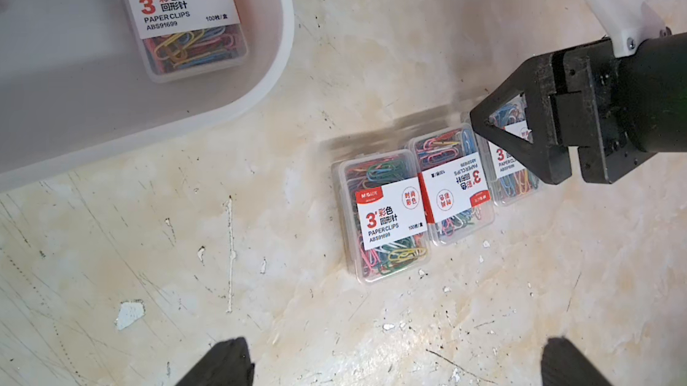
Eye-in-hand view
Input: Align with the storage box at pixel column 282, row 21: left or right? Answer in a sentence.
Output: The lateral correction needed for the storage box at pixel column 282, row 21 is to the left.
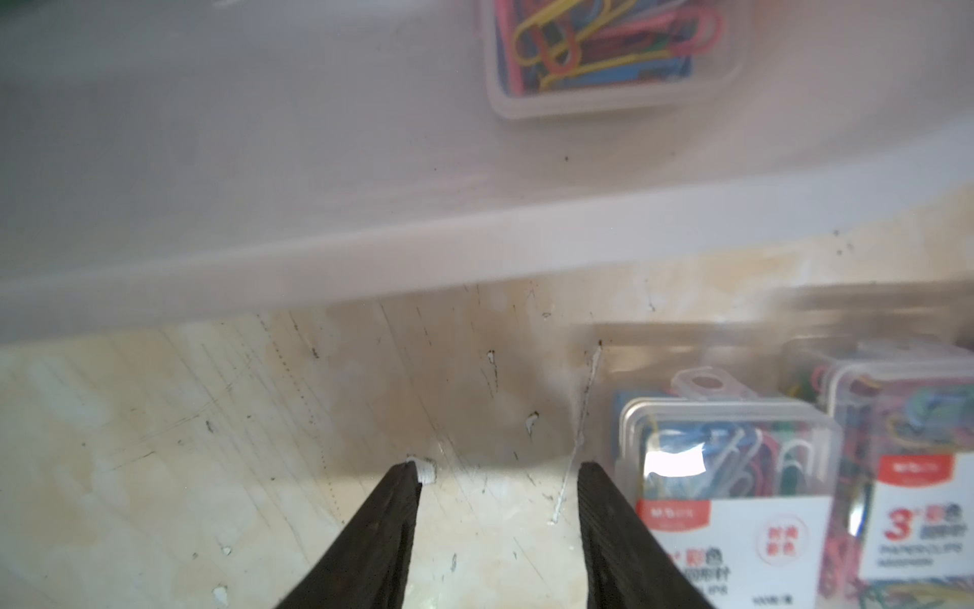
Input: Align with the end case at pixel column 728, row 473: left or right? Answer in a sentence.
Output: The lateral correction needed for the end case at pixel column 728, row 473 is to the right.
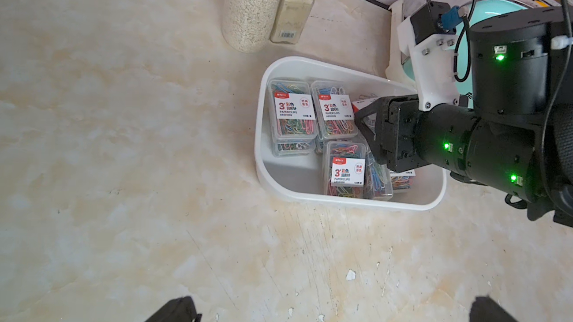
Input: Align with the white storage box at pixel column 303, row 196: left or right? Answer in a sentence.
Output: The lateral correction needed for the white storage box at pixel column 303, row 196 is to the left.
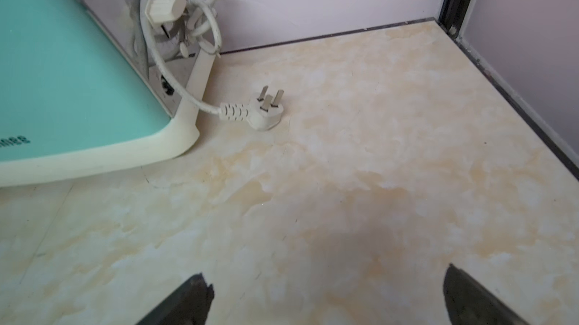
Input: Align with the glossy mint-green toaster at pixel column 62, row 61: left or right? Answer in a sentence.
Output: The lateral correction needed for the glossy mint-green toaster at pixel column 62, row 61 is to the left.
